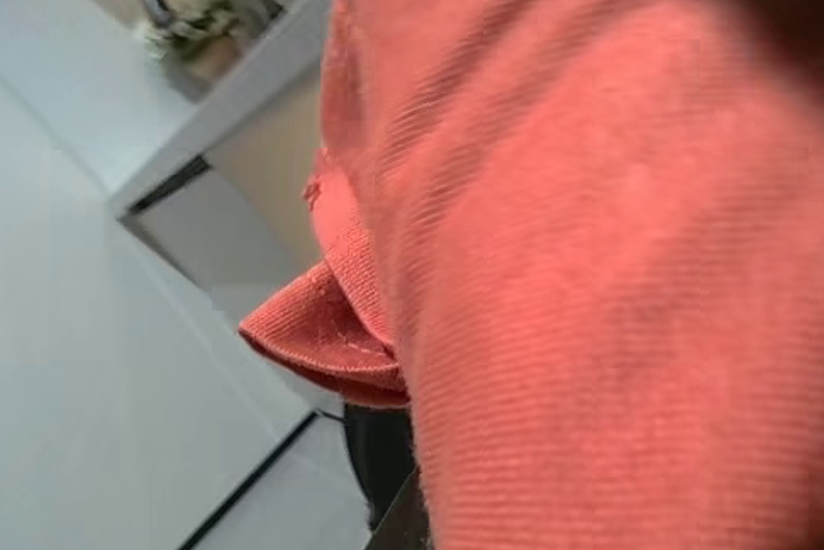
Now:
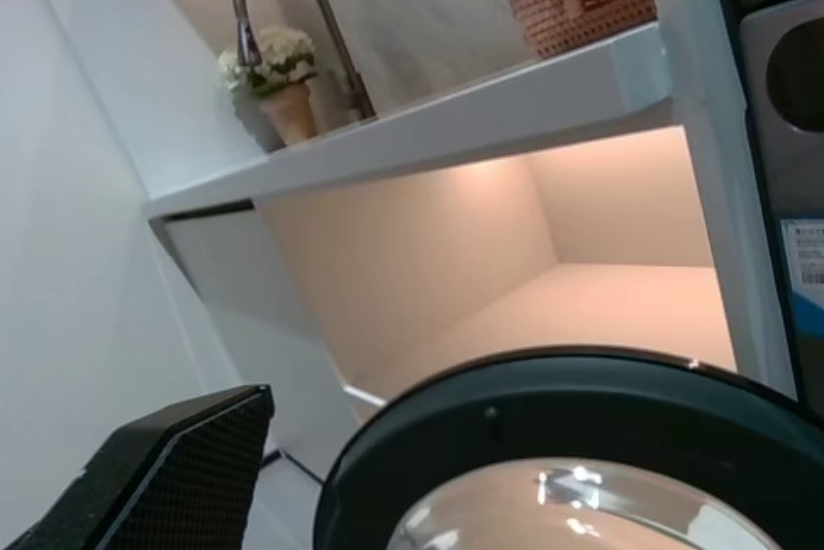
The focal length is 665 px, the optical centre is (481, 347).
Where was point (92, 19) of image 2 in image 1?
out of view
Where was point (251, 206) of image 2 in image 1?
[205, 164]
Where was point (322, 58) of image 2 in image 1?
[240, 0]
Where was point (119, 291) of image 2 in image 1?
[110, 295]
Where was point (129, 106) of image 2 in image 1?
[59, 104]
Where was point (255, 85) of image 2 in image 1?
[180, 50]
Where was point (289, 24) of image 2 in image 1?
out of view
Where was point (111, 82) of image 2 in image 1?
[32, 84]
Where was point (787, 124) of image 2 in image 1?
out of view
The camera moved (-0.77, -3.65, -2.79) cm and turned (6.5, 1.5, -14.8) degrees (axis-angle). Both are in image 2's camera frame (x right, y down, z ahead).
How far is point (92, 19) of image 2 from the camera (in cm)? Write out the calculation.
In image 1: out of view, so can't triangulate
Depth by eye ≈ 130.2 cm
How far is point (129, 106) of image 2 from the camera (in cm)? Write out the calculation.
In image 1: (59, 104)
Lens distortion: too large to triangulate
Depth by eye ≈ 136.5 cm
